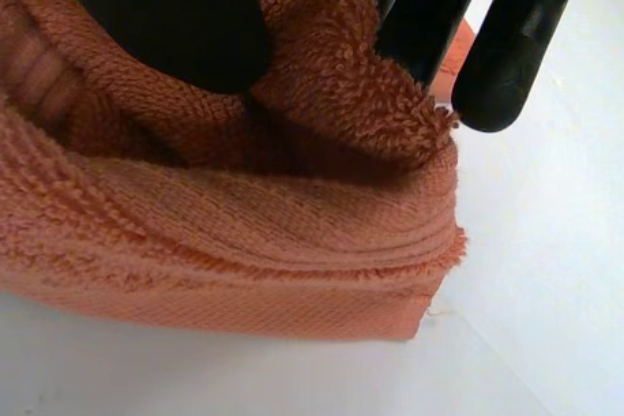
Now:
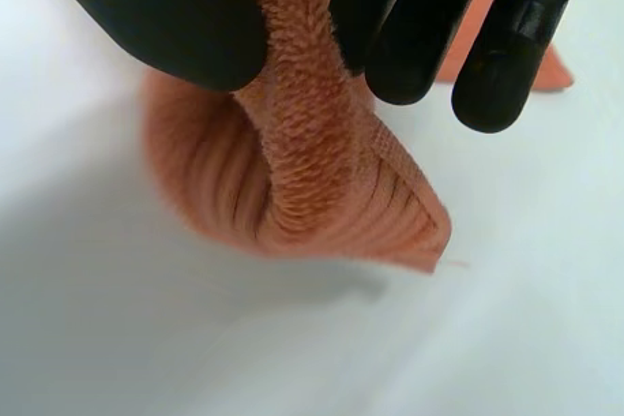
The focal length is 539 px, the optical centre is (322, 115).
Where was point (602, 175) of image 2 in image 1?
[576, 204]
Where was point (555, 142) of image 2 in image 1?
[510, 168]
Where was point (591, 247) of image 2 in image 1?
[589, 308]
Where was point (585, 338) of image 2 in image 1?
out of view
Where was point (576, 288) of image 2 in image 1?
[586, 377]
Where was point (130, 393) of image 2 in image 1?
out of view
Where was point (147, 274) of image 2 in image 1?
out of view
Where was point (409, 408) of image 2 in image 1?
out of view
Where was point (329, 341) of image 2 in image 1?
out of view
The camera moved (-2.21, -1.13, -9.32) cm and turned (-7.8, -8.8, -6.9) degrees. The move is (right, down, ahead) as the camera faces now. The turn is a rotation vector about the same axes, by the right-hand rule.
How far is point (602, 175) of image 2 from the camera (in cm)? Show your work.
Same point in image 1: (576, 204)
Lens distortion: small
Corrected for the turn = (576, 204) rotated by (7.8, 8.8, 6.9) degrees = (671, 171)
Disparity in x = 671 − 602 = 69 px
Pixels from centre = 671 − 322 = 349 px
Depth = (focal length × move right − pixels from centre × move ahead) / disparity = (539 × (-2.21) − 349 × (-9.32)) / 69 = (-1191.19 − (-3252.68)) / 69 = 2061.49 / 69 = 29.9 cm
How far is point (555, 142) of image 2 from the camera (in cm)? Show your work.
Same point in image 1: (510, 168)
Lens distortion: small
Corrected for the turn = (510, 168) rotated by (7.8, 8.8, 6.9) degrees = (603, 124)
Disparity in x = 603 − 555 = 48 px
Pixels from centre = 603 − 322 = 281 px
Depth = (focal length × move right − pixels from centre × move ahead) / disparity = (539 × (-2.21) − 281 × (-9.32)) / 48 = (-1191.19 − (-2618.92)) / 48 = 1427.73 / 48 = 29.7 cm
